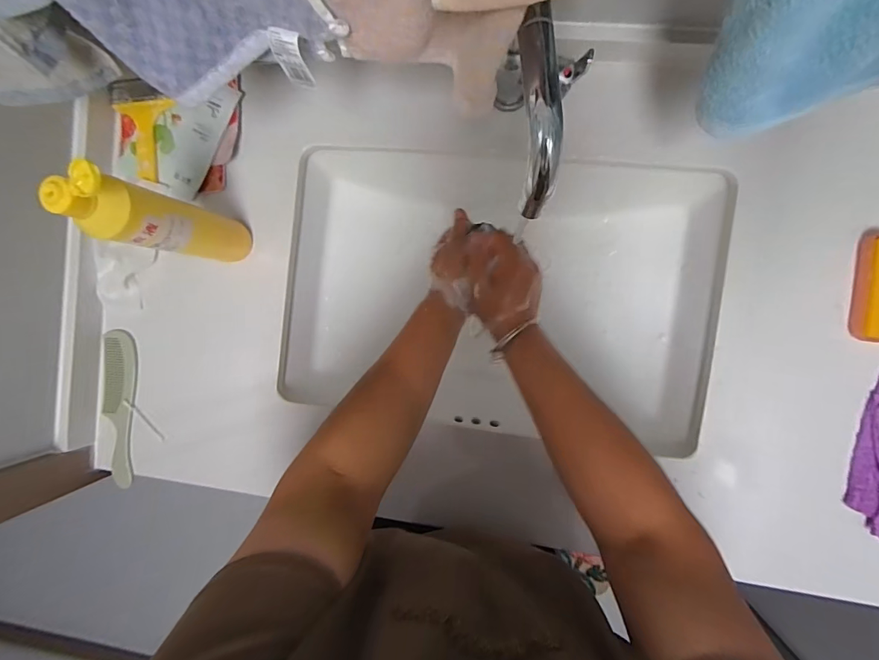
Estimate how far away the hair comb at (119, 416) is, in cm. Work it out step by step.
Edge pixels: (121, 330), (116, 483)
True size: about 20.7 cm
Apparent size = sqrt((121 - 116)^2 + (483 - 330)^2) = 153 px
Focal length: about 430 px
Distance from the camera = focal length * true size / apparent size = 430 * 20.7 / 153 = 58.2 cm
